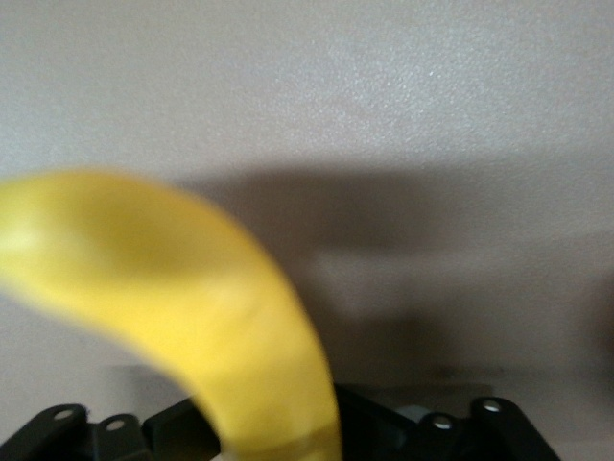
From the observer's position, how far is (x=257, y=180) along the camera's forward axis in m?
0.12

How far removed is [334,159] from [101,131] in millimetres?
82

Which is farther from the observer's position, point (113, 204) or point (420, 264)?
point (420, 264)

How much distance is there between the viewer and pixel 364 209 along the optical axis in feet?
0.39

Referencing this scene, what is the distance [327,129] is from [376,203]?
1.10 inches

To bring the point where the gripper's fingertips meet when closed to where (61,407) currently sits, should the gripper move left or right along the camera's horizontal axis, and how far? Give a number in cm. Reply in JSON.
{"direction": "left", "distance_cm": 6.3}

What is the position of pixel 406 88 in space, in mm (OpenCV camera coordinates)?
(29, -43, 110)

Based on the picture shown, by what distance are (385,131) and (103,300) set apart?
0.304ft

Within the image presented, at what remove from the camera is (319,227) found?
0.12 m

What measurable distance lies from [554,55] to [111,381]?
19.1cm

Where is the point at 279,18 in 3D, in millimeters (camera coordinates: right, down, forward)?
(-9, -65, 111)

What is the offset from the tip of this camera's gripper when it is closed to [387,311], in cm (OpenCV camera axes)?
(3.6, -3.6, -3.9)

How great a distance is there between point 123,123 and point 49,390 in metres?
0.12

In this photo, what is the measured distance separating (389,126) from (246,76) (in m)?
0.05

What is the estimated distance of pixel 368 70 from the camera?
11.1 cm

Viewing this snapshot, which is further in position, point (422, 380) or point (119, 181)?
point (422, 380)

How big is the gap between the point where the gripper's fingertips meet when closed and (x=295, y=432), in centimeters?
5.5

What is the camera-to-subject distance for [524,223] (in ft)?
0.37

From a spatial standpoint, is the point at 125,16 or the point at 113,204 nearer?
the point at 113,204

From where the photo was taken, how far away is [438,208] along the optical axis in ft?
0.38

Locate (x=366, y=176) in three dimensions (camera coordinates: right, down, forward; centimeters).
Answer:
(1.8, -1.8, 11.7)

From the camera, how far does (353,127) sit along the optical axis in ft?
0.38

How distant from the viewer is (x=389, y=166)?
11.6cm

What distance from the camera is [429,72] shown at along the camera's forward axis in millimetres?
108
